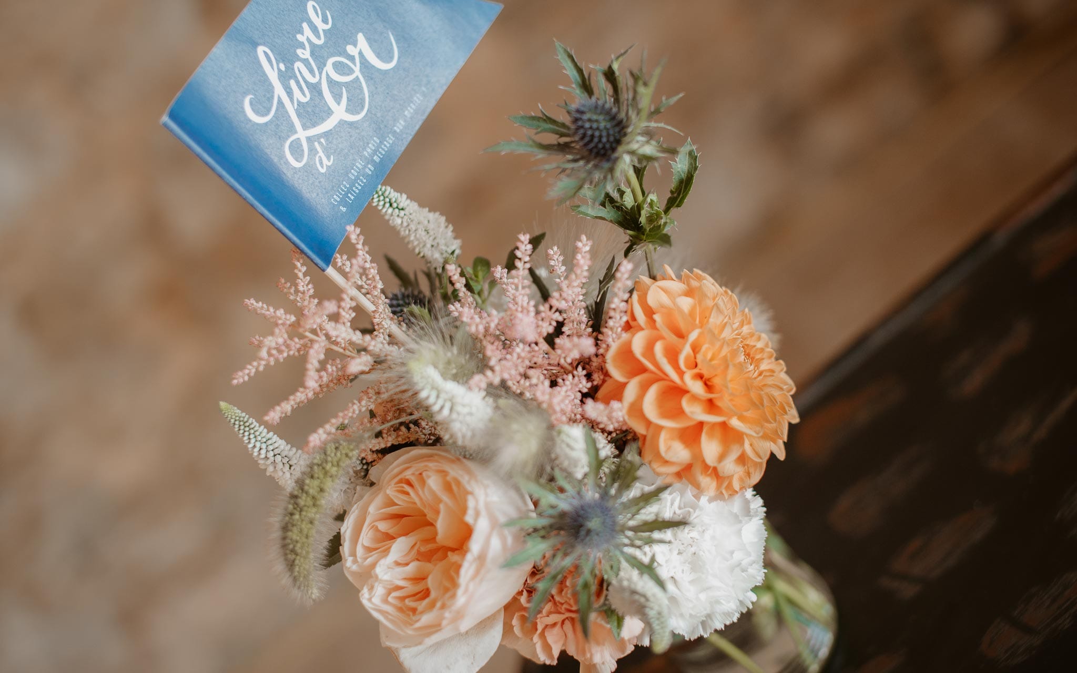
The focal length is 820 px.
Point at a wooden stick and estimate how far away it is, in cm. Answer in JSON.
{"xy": [362, 301], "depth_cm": 30.3}
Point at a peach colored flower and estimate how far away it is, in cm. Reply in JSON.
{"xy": [699, 384], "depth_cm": 28.3}
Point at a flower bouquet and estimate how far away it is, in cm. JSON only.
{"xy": [531, 419], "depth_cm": 27.9}
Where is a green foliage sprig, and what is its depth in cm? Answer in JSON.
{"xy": [612, 152], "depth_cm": 29.3}
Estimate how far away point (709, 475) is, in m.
0.290
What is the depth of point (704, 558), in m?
0.310
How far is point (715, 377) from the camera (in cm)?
28.8
